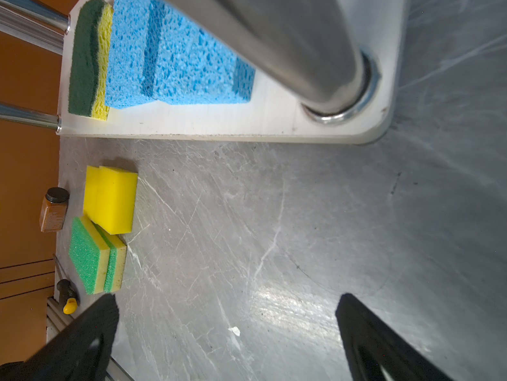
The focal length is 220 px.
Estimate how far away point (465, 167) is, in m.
0.111
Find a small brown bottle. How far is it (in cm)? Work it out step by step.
Position in the image: (57, 196)
Edge pixels: (50, 232), (58, 187)
Span in the image = √((58 − 50)² + (232 − 187)²) = 46 px
Real span ≈ 11.2 cm
Depth = focal length × real span ÷ span in the image = 220 × 11.2 ÷ 46 = 53.6 cm
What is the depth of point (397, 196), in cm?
12.8
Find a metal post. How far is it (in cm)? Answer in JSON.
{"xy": [287, 30], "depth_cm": 4.8}
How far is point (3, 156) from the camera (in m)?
0.563
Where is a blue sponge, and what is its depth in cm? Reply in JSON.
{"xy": [184, 70], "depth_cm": 13.3}
